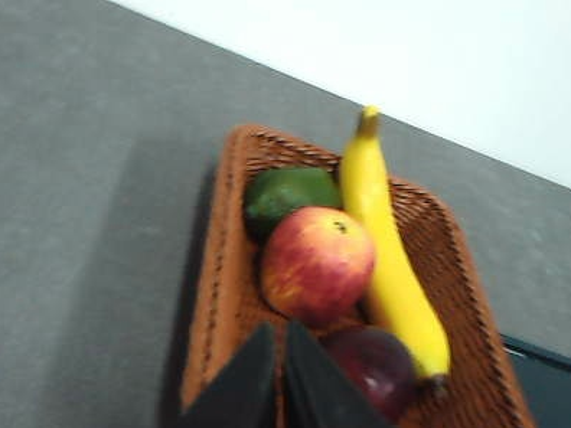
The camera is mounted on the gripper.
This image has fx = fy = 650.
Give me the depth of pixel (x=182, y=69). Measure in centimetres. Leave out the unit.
65.9
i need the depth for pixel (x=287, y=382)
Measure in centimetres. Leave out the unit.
10.5
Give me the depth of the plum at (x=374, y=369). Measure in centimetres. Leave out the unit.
33.5
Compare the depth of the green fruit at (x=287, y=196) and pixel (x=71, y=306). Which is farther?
green fruit at (x=287, y=196)
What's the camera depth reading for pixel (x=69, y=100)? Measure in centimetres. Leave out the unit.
52.5
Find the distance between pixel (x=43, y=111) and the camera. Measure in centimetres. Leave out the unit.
49.9
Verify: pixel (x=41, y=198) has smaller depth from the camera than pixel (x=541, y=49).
yes
